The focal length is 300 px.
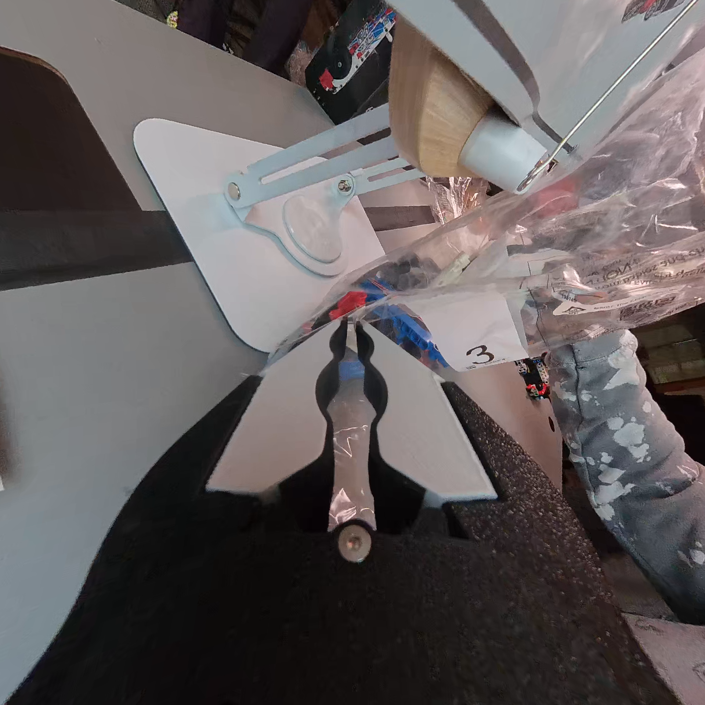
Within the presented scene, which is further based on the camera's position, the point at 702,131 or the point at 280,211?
the point at 280,211

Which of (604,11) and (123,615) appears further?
(604,11)

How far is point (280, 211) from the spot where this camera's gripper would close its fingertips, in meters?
0.143

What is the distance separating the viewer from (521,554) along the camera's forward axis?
0.177ft

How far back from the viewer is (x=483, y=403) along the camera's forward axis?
0.441 m

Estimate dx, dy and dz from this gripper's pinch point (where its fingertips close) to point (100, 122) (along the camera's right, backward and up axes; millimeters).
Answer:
(-142, -14, 115)

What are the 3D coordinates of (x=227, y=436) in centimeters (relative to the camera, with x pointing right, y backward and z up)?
(-3.2, -7.6, -2.2)

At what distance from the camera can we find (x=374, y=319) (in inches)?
5.75

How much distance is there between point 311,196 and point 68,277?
20.0 centimetres

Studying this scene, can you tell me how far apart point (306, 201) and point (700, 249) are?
24.6 centimetres

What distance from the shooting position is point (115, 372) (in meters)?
0.138

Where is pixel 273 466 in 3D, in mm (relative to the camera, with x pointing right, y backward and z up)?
(-18, -69, -27)

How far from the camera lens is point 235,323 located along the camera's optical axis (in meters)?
0.186

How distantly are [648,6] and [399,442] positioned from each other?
163 millimetres

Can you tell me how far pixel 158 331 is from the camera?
156mm

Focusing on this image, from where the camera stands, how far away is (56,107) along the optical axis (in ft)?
0.501

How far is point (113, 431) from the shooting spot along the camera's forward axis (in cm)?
13.1

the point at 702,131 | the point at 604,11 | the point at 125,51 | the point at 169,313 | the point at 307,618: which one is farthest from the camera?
the point at 125,51

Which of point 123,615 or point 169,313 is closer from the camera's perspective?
point 123,615

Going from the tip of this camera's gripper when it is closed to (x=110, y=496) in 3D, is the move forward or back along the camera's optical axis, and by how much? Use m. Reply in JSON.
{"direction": "back", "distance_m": 0.028}

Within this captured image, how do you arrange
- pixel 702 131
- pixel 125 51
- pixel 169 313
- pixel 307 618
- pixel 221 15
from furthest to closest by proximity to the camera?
pixel 221 15 > pixel 125 51 > pixel 169 313 > pixel 702 131 > pixel 307 618

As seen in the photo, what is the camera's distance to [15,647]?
98 mm

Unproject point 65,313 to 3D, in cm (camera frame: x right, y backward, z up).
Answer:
(-12.8, -13.2, 1.7)

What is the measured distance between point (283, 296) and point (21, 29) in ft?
0.606

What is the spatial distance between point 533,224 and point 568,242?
17 millimetres

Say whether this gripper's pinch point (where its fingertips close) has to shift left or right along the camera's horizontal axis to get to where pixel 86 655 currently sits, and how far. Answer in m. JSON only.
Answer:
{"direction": "left", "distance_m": 0.038}

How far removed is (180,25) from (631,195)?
1.706 meters
